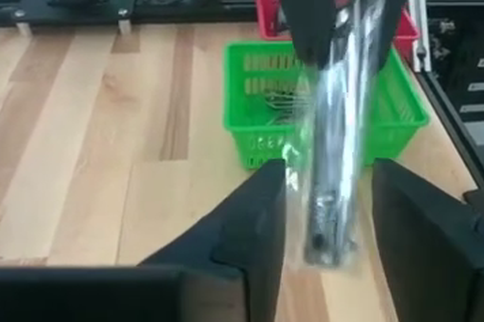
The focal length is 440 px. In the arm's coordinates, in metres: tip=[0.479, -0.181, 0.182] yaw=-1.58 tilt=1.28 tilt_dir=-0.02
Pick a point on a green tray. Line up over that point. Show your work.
Green tray: pixel (403, 112)
Spot straight below the gripper: (335, 178)
Error right in the image ≈ 0.083 m
Error up in the image ≈ 0.208 m
Image right, in the arm's axes = (cos(yaw), sin(yaw)) = (cos(-1.58), sin(-1.58)) = (-0.009, -1.000)
Image up, in the arm's axes = (-sin(yaw), cos(yaw)) = (1.000, -0.009)
Move = error right × image right + error up × image up = 0.083 × (-0.009, -1.000) + 0.208 × (1.000, -0.009) = (0.207, -0.085) m
New position = tip + move = (0.479, -0.181) + (0.207, -0.085) = (0.686, -0.266) m
Length of the move = √(0.207² + (-0.085)²) = 0.224 m
Lined up already (within 0.02 m)? 0.224 ≥ 0.02, so no
